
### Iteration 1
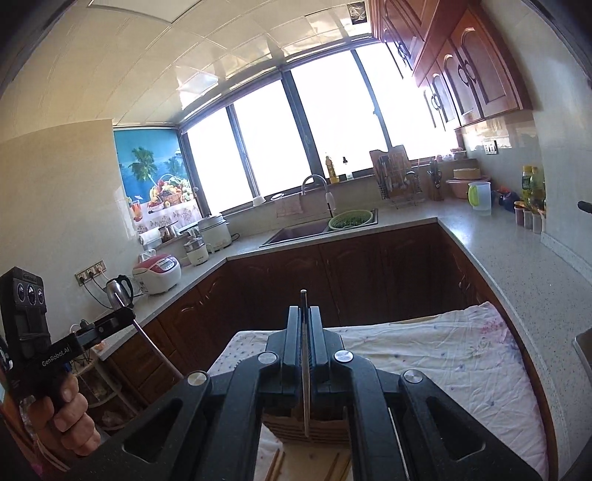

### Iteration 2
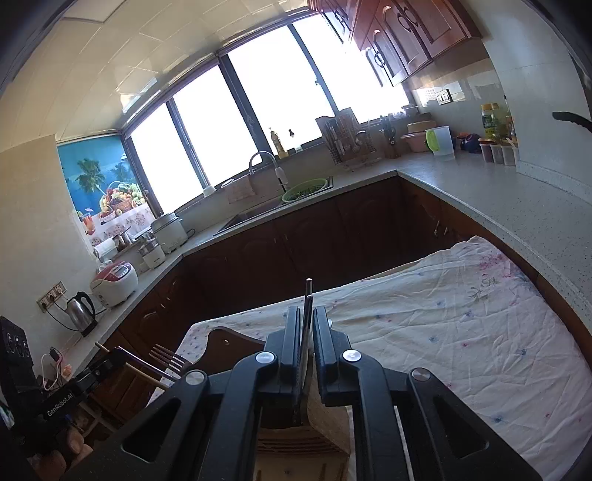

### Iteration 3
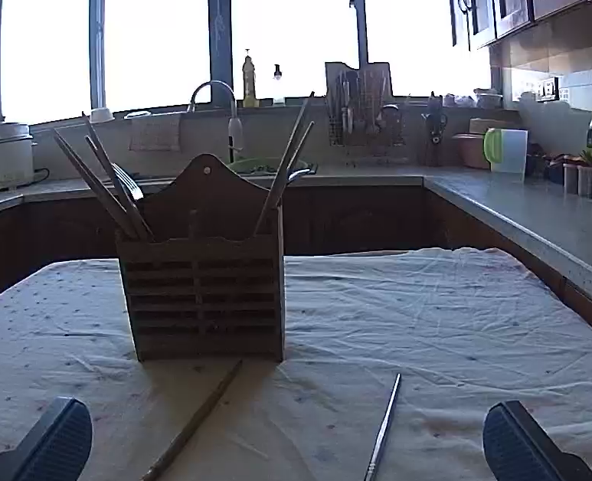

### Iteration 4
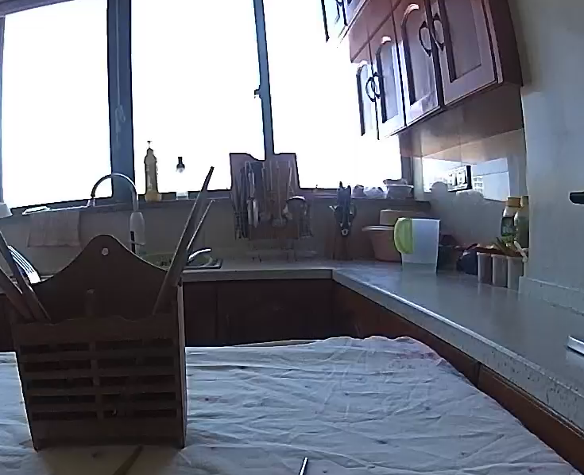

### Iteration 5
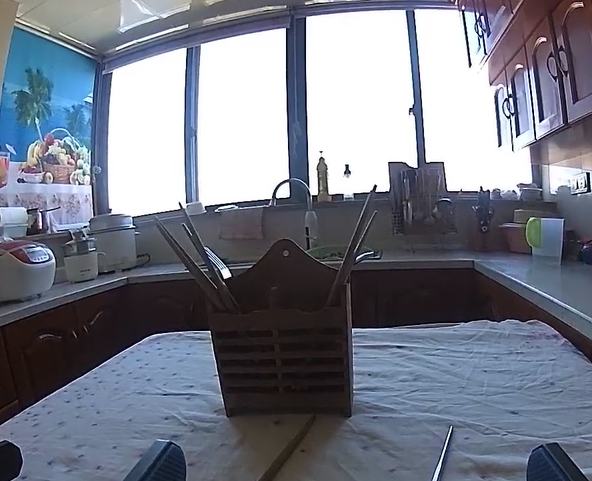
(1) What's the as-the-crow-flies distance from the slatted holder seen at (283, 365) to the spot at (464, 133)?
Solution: About 2.04 metres.
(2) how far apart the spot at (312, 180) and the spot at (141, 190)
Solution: About 1.11 metres.
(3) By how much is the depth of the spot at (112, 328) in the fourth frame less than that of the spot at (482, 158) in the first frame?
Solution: 0.78 metres.
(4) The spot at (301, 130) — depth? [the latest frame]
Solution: About 2.26 metres.
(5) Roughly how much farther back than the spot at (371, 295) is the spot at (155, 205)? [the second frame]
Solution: About 1.61 metres.
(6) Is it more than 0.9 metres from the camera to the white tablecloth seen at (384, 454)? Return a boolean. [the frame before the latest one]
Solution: False
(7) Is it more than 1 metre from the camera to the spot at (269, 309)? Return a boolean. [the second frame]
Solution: False
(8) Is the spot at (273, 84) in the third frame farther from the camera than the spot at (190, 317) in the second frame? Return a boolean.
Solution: True
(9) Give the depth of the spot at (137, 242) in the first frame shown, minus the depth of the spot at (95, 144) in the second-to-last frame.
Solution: -0.70 metres.
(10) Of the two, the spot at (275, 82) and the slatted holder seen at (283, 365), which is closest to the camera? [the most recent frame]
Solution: The slatted holder seen at (283, 365).
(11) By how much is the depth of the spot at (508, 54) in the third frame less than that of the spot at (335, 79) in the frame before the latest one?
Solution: 0.46 metres.
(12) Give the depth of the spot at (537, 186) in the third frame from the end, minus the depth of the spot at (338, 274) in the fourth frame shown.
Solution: -0.21 metres.
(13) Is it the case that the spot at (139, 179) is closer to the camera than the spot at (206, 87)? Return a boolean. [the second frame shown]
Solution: False
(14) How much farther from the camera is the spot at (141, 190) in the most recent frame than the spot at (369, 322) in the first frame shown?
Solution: 1.04 metres.
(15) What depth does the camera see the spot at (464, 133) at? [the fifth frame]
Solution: About 2.07 metres.
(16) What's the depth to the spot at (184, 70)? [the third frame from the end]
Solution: About 2.15 metres.
